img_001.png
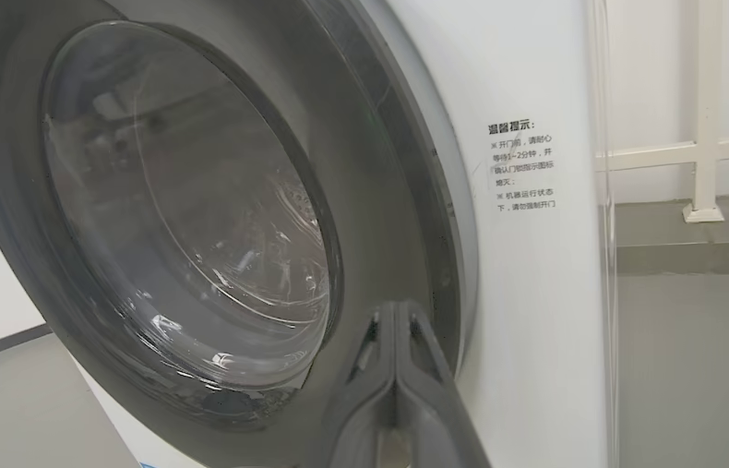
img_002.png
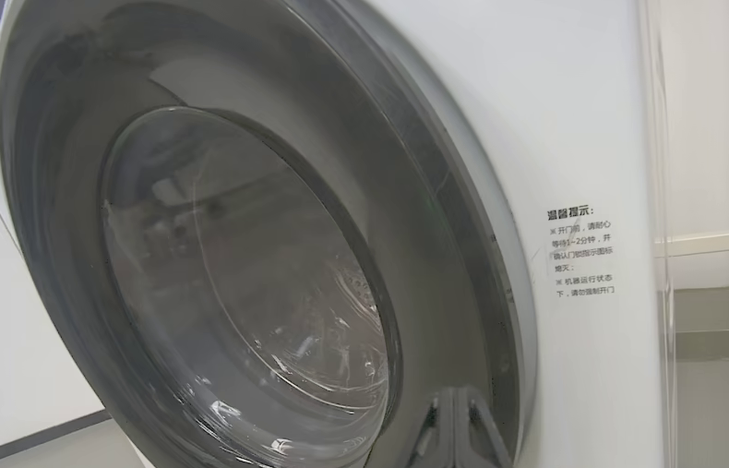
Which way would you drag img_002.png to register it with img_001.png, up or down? up
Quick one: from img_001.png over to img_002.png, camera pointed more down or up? up
